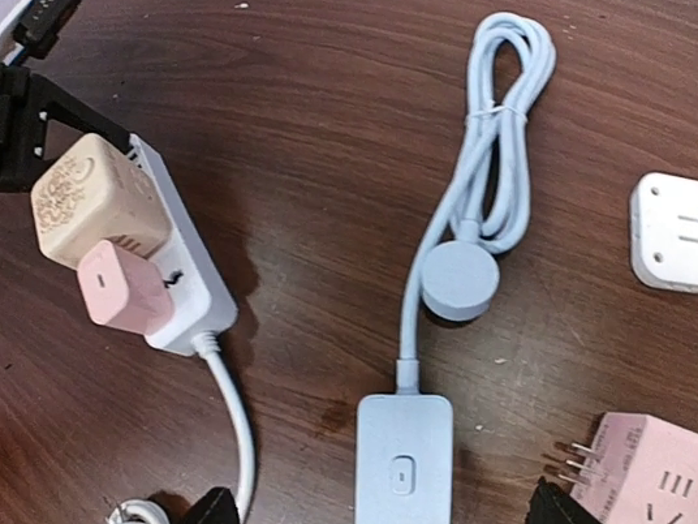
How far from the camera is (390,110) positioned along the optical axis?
0.276 meters

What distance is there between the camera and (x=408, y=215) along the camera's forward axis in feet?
0.823

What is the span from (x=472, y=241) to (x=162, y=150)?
0.787ft

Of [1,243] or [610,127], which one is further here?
[1,243]

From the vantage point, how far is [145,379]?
0.258 meters

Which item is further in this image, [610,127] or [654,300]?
[610,127]

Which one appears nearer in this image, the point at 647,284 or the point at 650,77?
the point at 647,284

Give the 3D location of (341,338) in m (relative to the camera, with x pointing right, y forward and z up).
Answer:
(-0.004, 0.238, -0.041)

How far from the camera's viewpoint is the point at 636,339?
0.658 ft

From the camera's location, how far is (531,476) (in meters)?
0.193

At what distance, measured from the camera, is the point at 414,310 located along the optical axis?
0.704ft

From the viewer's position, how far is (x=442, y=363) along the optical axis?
0.728ft

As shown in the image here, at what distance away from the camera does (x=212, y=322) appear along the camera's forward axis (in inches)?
8.84

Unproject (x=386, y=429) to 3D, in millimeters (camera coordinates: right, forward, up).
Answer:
(16, 192, -77)

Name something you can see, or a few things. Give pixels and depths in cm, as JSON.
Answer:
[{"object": "pink adapter", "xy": [662, 490], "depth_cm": 12.7}, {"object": "pale blue power strip", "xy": [404, 490], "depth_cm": 18.0}, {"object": "white adapter", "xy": [672, 233], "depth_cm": 19.6}, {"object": "pink plug", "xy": [124, 286], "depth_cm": 18.8}, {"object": "beige cube", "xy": [90, 201], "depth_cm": 19.0}]

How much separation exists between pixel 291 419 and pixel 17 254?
0.989 ft

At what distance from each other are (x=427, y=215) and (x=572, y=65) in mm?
155

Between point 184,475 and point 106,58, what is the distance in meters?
0.399
